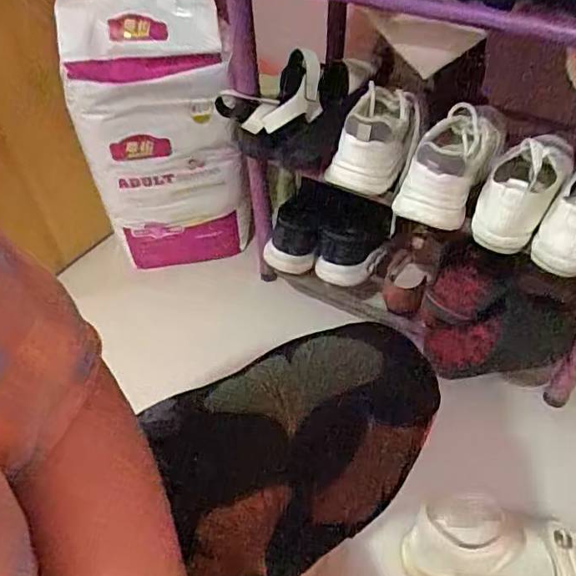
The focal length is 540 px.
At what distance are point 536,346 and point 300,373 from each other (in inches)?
21.69

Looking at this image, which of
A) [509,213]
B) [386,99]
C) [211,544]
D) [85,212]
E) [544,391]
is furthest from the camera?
[85,212]

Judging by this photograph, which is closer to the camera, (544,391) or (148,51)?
(148,51)

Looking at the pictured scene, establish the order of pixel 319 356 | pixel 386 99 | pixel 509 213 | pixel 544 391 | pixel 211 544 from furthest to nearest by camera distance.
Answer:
pixel 544 391 > pixel 386 99 > pixel 509 213 > pixel 319 356 > pixel 211 544

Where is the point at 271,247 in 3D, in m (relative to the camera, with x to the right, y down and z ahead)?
(-0.029, -0.073, 0.976)

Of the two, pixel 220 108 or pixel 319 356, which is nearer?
pixel 319 356

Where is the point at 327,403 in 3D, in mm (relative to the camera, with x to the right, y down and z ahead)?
(28, 81, 380)

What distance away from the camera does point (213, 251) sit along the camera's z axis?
1.103 meters

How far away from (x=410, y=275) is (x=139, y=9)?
0.617 metres

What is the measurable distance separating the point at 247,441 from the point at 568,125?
2.414 feet

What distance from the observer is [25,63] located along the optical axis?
0.864 m

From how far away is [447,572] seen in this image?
26.52 inches

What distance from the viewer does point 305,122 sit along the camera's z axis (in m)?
0.691

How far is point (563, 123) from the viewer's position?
82.5 cm

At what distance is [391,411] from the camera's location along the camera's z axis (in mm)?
388

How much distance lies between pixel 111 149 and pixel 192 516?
685 mm

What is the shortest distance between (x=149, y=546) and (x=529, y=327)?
68.6 cm

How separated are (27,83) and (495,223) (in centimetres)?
75.9

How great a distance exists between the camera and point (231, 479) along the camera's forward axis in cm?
37.1

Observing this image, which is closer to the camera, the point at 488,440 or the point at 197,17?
the point at 197,17

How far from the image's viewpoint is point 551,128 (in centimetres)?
84.8

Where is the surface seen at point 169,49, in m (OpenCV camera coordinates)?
(-0.174, -0.352, 0.792)

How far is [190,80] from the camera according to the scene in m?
0.818
